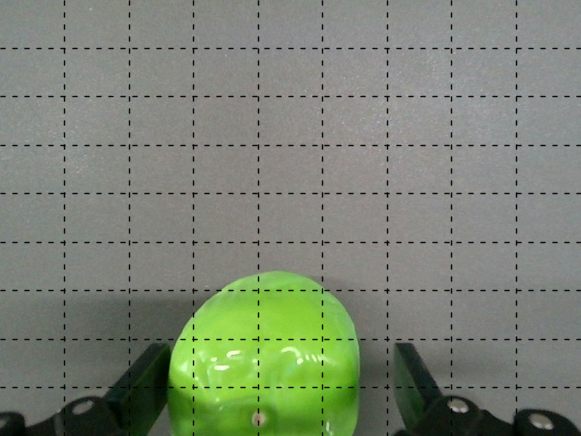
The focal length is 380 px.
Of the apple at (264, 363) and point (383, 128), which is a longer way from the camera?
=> point (383, 128)
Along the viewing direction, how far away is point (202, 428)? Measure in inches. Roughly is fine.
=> 5
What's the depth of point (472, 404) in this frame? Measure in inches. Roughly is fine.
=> 4
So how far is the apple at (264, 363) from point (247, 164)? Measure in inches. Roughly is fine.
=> 4
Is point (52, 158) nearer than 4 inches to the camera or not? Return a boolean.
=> False
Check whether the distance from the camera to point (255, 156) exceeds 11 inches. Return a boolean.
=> False
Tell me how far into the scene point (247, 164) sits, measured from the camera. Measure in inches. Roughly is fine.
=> 7
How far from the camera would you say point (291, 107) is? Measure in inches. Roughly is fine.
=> 7
